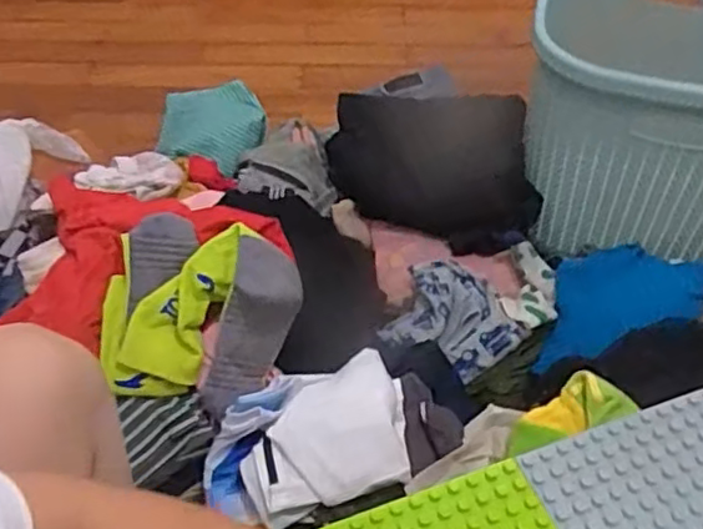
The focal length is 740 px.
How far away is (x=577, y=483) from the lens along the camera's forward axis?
1.880 ft

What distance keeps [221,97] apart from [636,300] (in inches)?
30.40

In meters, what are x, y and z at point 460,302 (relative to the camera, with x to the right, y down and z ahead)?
(0.142, 0.050, 0.969)

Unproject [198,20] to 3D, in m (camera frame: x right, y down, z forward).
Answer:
(-0.352, -0.562, 1.715)

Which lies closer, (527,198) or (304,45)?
(527,198)

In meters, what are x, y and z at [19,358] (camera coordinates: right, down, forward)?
(-0.219, 0.062, 0.490)

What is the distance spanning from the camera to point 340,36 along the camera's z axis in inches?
67.09

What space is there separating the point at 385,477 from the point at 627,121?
526 millimetres

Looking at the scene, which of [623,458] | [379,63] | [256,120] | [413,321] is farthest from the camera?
[379,63]

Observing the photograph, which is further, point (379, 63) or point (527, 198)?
point (379, 63)

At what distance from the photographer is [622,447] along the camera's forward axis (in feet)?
1.959

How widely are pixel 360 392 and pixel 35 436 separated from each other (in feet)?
1.250

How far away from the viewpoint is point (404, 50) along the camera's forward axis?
62.50 inches

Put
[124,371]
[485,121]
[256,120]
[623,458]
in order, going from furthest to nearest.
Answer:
[256,120], [485,121], [124,371], [623,458]

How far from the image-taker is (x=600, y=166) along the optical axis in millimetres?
988

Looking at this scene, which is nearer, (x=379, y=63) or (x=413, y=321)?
(x=413, y=321)

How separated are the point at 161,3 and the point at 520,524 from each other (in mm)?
1542

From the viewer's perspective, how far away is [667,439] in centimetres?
59.9

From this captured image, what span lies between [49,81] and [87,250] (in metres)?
0.830

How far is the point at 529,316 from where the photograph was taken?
93.7cm

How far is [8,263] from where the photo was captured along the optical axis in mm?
1002

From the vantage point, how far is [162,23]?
67.16 inches

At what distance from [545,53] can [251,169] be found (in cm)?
42.2
